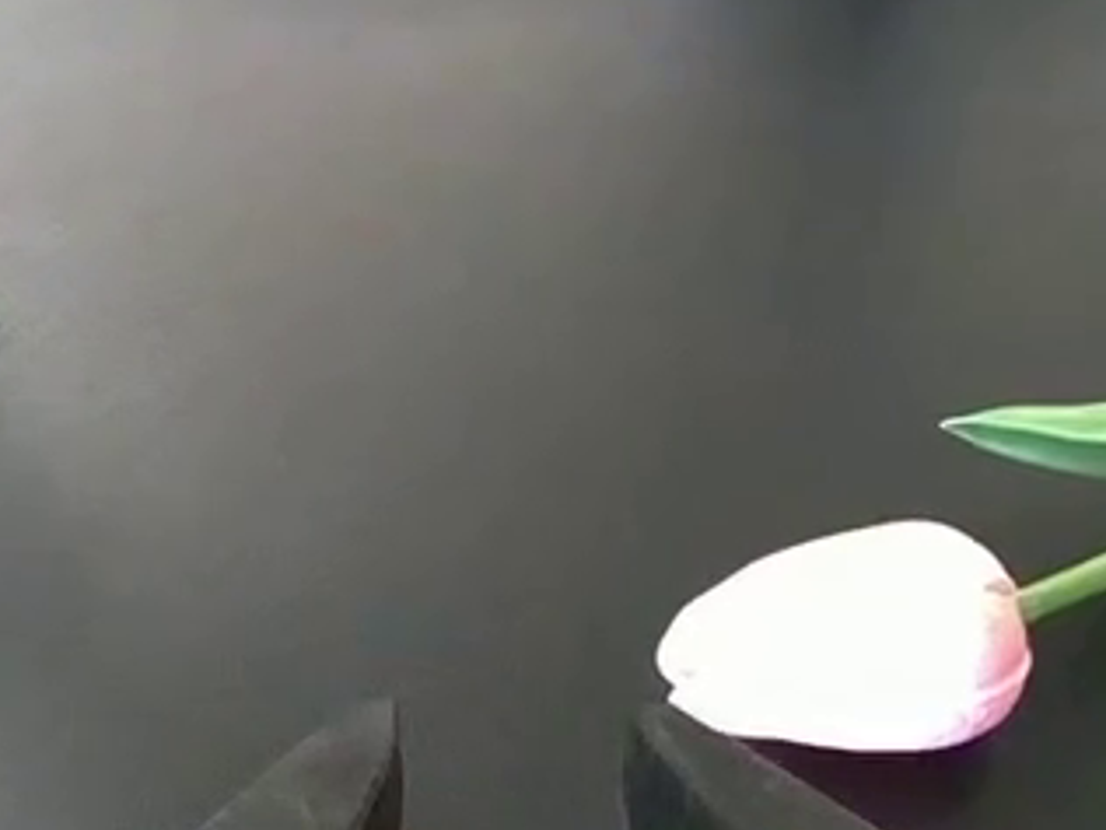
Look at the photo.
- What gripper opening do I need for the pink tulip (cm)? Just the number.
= 2.9
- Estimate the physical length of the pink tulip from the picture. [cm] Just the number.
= 4.6
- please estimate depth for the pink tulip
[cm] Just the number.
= 14.7
